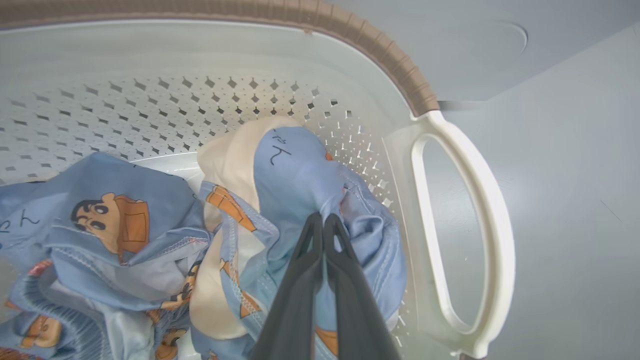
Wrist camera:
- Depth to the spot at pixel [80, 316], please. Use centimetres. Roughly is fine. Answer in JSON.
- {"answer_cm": 12}
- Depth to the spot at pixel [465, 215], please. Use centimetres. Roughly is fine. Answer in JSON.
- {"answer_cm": 31}
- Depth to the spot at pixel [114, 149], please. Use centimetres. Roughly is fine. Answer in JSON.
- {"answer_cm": 17}
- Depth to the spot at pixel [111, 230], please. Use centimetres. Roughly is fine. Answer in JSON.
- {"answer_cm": 15}
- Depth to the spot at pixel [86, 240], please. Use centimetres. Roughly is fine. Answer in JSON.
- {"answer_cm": 13}
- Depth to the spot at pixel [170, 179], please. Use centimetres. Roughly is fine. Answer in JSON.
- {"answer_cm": 18}
